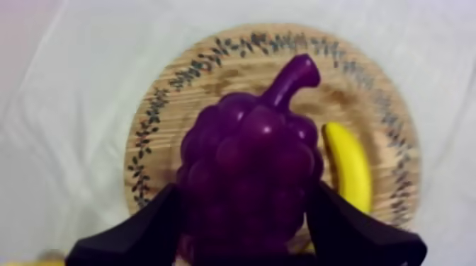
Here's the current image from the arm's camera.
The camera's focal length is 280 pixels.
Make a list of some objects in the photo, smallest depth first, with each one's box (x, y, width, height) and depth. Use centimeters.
1. yellow object: [323, 122, 49, 92]; 23.8 cm
2. round wooden plate: [124, 24, 296, 205]; 26.5 cm

